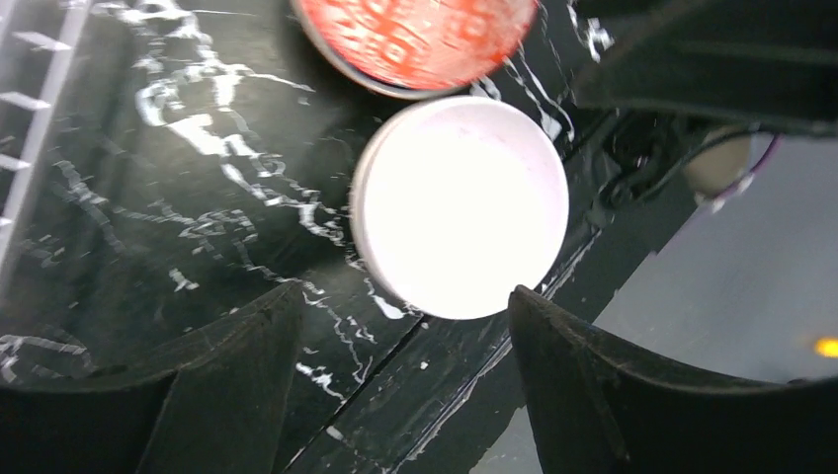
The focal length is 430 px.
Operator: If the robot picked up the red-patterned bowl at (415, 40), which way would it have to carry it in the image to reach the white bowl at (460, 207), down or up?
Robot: Down
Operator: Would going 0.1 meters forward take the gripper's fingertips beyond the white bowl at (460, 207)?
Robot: Yes
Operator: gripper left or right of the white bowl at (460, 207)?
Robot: Left
